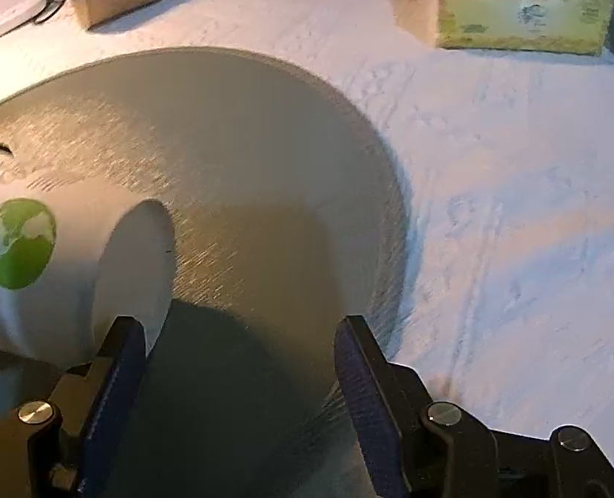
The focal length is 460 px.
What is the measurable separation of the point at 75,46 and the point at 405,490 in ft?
1.240

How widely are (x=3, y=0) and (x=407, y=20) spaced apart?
1.431ft

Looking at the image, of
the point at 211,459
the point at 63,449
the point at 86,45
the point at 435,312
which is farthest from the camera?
the point at 86,45

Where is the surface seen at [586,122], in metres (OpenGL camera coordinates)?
(0.148, 0.061, -0.198)

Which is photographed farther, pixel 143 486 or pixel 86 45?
pixel 86 45

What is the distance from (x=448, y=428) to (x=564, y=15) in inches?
9.97

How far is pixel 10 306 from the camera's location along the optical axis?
0.308 feet

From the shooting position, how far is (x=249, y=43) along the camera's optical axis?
27.6cm

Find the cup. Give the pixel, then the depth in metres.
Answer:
[16,263], 0.093 metres

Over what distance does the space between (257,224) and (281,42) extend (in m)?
0.157

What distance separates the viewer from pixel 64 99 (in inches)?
9.89

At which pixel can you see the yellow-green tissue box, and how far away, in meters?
(515,1), 0.216 meters

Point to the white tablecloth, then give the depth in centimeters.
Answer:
(541,196), 17.2 centimeters

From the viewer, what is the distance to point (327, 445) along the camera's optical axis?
0.401 ft

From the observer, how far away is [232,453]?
121 millimetres

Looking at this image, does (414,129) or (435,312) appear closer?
(435,312)

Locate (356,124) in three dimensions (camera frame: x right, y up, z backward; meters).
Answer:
(0.024, 0.057, -0.206)

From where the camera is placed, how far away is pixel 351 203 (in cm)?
17.7

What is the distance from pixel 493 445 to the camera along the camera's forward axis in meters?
0.072

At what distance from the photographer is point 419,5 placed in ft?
0.866
